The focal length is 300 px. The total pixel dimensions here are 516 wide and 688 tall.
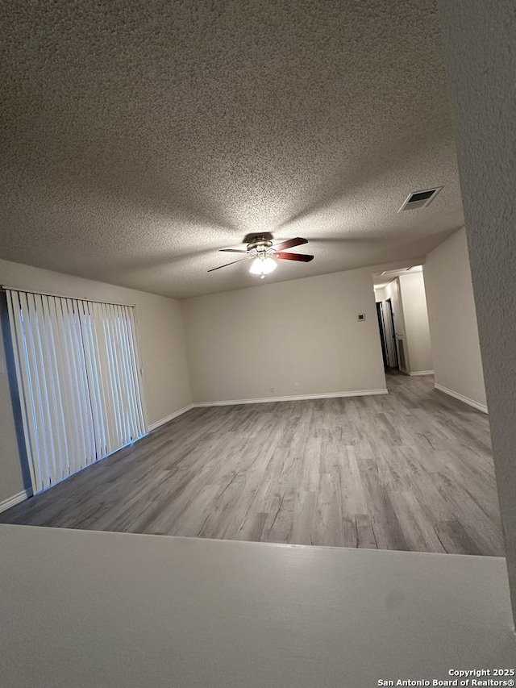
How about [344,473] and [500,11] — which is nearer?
[500,11]

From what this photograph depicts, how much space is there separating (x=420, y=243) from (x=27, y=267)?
5.08 meters

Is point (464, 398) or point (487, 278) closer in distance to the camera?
point (487, 278)

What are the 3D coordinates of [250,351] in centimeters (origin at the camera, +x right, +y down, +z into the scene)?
(-16, 15, 646)

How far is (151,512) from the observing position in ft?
7.95

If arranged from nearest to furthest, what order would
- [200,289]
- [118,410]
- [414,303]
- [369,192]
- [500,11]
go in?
1. [500,11]
2. [369,192]
3. [118,410]
4. [200,289]
5. [414,303]

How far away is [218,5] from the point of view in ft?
3.32

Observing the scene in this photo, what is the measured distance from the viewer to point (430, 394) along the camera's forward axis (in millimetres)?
5402

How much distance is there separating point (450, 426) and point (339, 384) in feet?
8.11

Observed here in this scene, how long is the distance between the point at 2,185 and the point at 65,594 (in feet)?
7.27

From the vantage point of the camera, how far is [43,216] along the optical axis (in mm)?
2291

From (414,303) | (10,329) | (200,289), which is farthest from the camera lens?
(414,303)

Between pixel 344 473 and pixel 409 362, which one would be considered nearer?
pixel 344 473

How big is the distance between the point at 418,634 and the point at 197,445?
12.7ft

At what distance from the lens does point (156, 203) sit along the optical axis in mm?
2309

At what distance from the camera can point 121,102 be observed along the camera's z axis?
1350mm

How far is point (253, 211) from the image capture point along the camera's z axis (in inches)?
105

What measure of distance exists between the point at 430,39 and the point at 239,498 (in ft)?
9.56

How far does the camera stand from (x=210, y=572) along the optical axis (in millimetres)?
663

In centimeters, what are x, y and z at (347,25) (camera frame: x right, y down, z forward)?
(33, -117, 112)

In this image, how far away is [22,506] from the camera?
288 cm

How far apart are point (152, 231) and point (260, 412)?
12.2ft

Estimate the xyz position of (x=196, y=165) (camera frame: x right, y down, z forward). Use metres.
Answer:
(-0.38, -1.09, 1.87)
